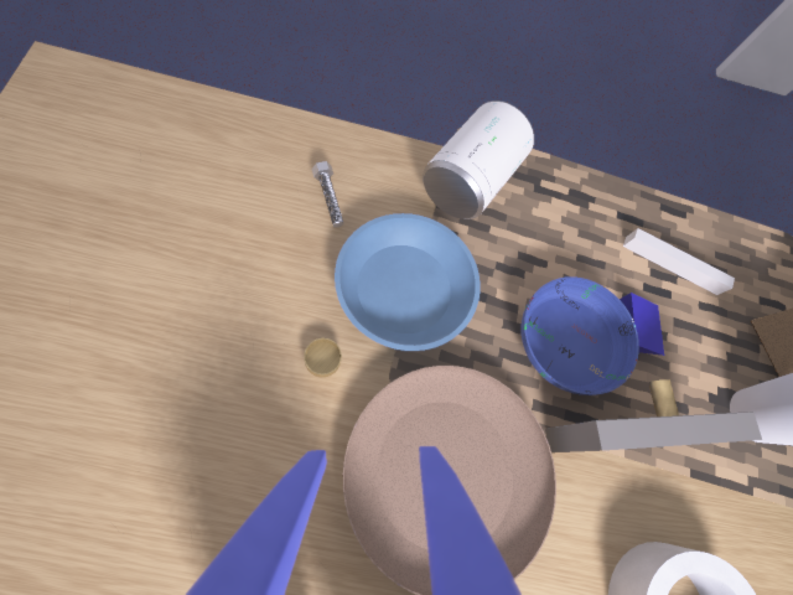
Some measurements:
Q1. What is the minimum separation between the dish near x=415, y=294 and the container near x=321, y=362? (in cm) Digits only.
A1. 2.4

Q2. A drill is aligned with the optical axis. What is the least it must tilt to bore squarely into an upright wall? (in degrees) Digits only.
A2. 68

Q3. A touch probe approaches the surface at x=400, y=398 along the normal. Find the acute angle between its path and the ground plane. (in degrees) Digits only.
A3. 66

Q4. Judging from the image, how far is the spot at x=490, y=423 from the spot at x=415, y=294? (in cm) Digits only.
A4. 14.2

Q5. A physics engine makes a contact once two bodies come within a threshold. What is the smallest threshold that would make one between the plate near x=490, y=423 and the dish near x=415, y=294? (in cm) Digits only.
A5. 1.6

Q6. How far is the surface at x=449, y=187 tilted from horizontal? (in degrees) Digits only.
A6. 90

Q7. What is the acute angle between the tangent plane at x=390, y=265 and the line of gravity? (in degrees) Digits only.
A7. 90

